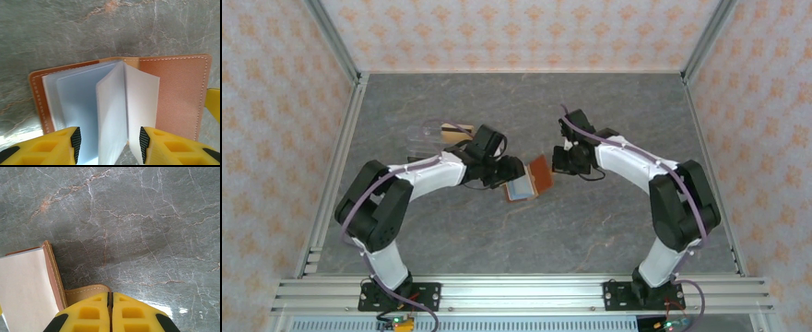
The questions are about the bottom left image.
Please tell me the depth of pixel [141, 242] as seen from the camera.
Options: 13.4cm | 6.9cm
13.4cm
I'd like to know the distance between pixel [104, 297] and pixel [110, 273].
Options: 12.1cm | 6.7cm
6.7cm
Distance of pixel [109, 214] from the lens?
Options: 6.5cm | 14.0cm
14.0cm
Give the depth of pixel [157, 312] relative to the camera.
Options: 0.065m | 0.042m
0.065m
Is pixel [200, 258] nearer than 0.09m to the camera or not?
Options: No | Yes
No
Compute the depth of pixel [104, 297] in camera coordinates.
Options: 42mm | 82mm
82mm
